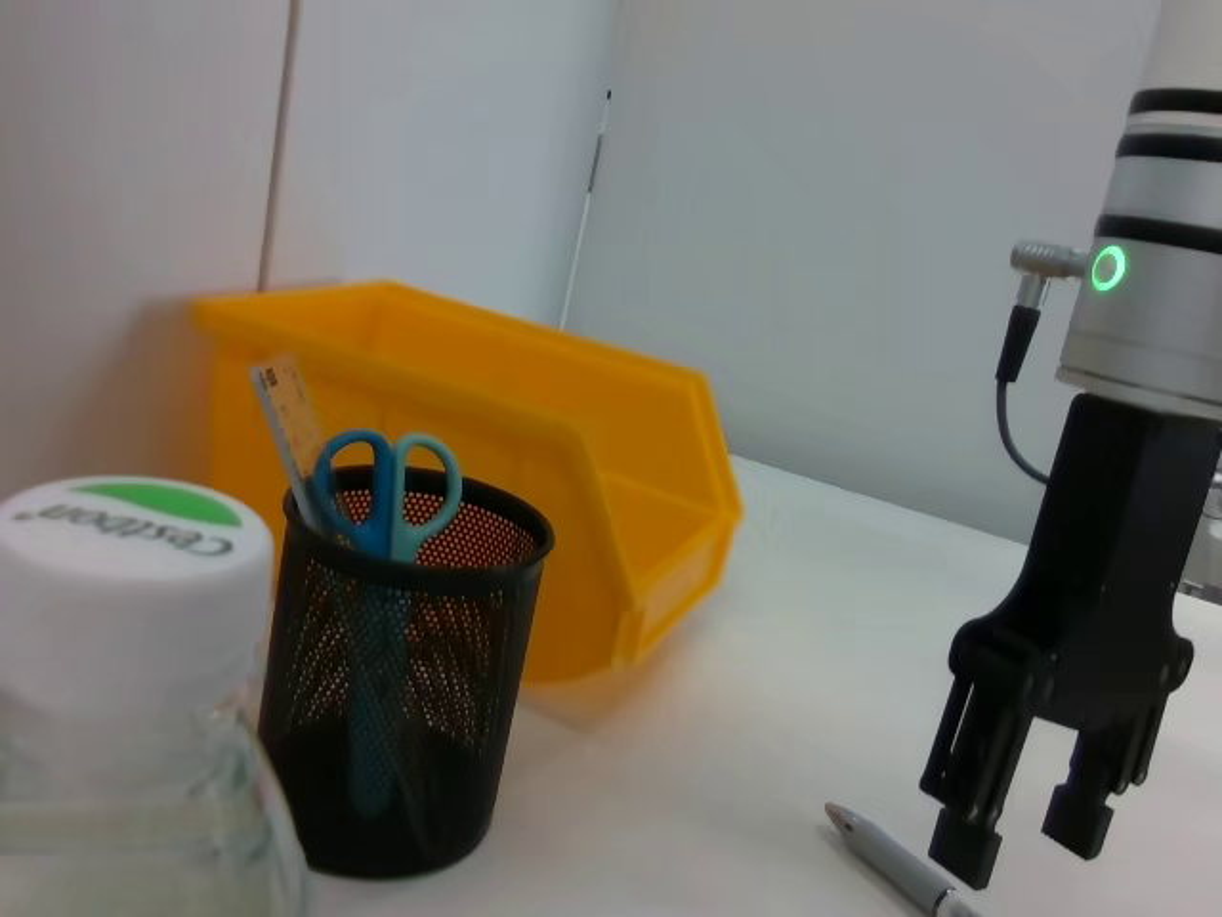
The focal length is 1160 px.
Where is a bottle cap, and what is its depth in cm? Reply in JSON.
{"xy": [119, 556], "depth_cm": 13.4}
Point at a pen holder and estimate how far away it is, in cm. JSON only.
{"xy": [398, 707], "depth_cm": 33.5}
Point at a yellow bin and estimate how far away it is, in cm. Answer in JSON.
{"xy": [571, 478], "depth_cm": 43.4}
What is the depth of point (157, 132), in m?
0.459
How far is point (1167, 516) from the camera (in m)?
0.312
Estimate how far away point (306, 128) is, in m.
0.548
